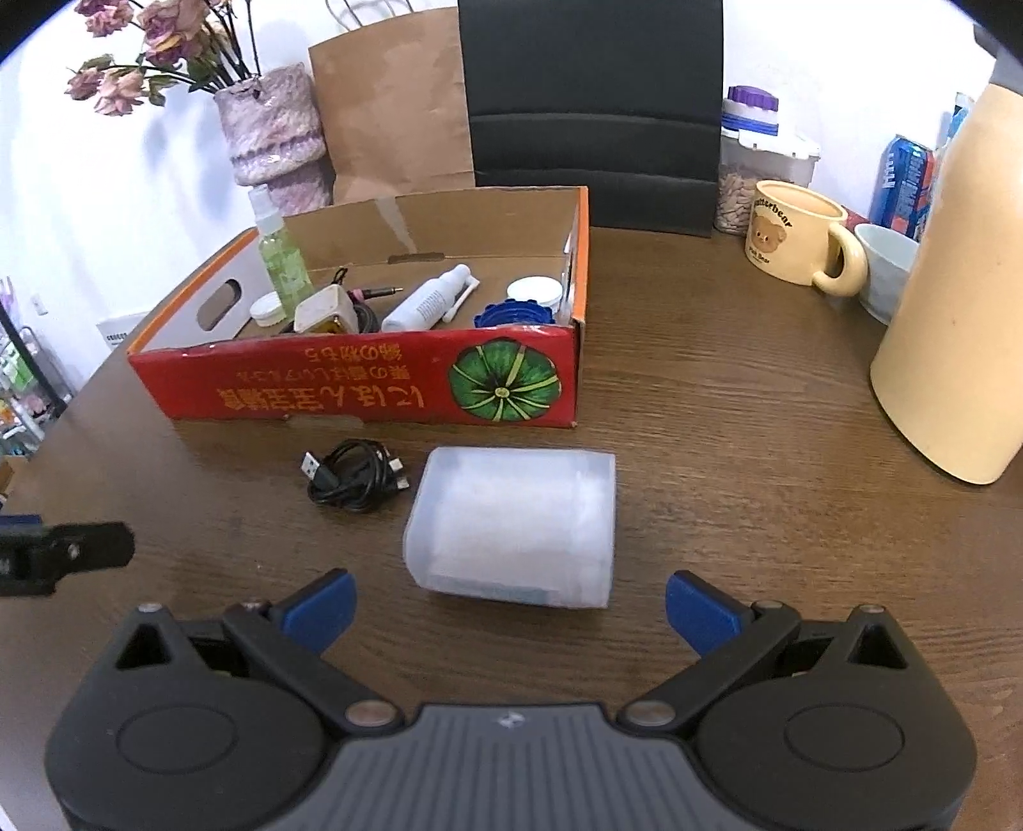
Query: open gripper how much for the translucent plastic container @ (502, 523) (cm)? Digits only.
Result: 8.2
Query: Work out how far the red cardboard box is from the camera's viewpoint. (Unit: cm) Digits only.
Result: 25.1
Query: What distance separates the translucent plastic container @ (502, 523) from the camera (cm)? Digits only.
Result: 18.8
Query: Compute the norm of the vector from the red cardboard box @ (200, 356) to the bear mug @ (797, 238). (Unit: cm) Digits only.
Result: 48.1
